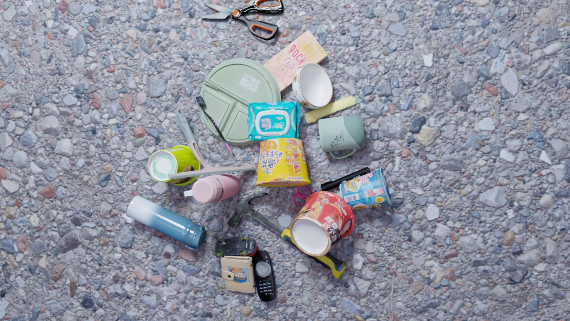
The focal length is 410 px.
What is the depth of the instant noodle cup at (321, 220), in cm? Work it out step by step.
Opposite edges: (342, 198), (301, 251)
Physical size across the line of sight ~ 16.1 cm
Size in the image = sqrt((342 - 301)**2 + (251 - 198)**2) = 67 px
Distance = focal length * physical size / size in the image = 410 * 16.1 / 67 = 98.5 cm
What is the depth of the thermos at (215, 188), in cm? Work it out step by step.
Opposite edges: (184, 194), (240, 183)
Physical size across the line of sight ~ 14.2 cm
Size in the image = sqrt((240 - 184)**2 + (194 - 183)**2) = 57 px
Distance = focal length * physical size / size in the image = 410 * 14.2 / 57 = 102.1 cm
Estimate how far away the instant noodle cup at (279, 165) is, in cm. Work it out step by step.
Opposite edges: (255, 183), (310, 183)
Physical size across the line of sight ~ 13.7 cm
Size in the image = 310 - 255 = 55 px
Distance = focal length * physical size / size in the image = 410 * 13.7 / 55 = 102.1 cm
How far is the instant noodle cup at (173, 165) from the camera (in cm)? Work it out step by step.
Opposite edges: (146, 165), (200, 165)
Physical size across the line of sight ~ 14.0 cm
Size in the image = 200 - 146 = 54 px
Distance = focal length * physical size / size in the image = 410 * 14.0 / 54 = 106.3 cm
